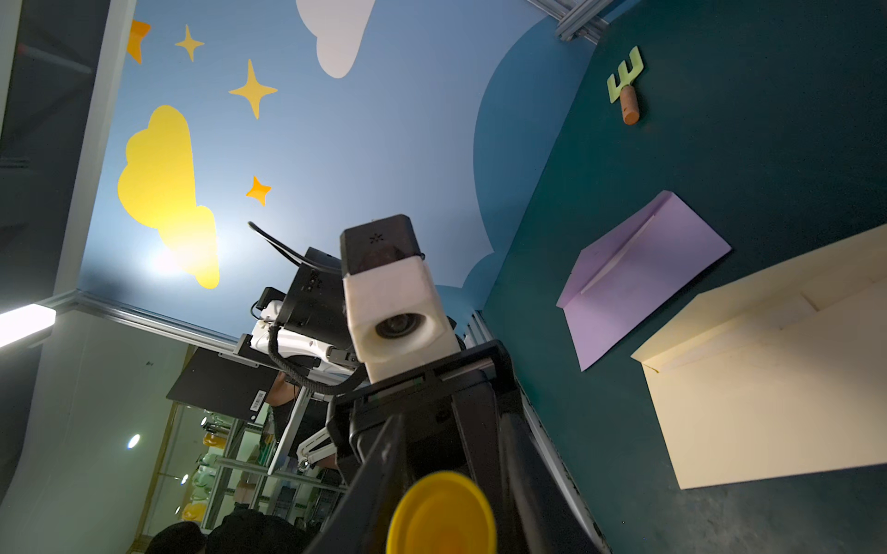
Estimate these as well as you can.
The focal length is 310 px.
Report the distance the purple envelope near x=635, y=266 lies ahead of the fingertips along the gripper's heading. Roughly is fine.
0.29m in the pointing direction.
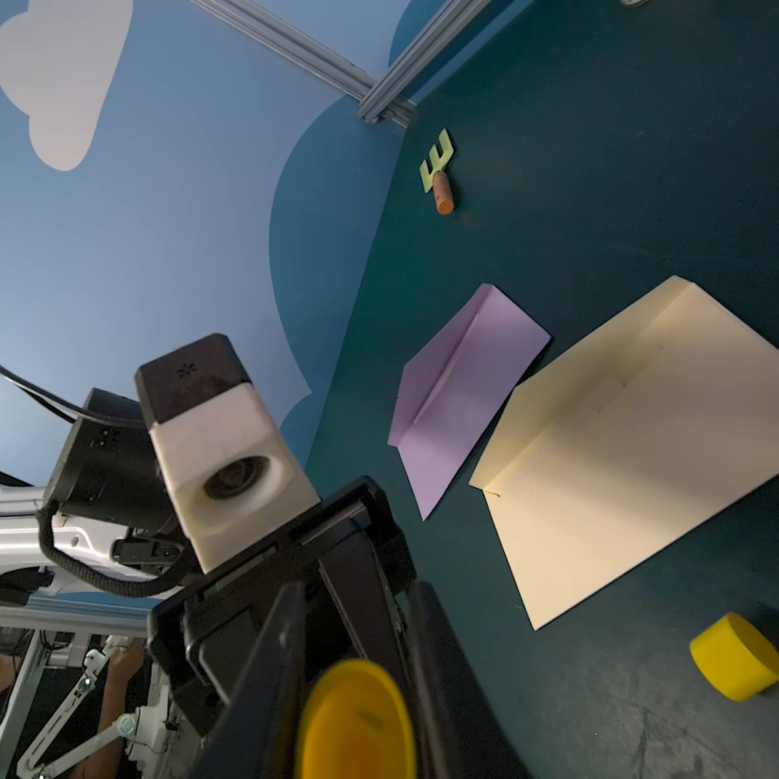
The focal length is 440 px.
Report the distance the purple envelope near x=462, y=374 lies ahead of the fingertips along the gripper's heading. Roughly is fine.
0.35m in the pointing direction.
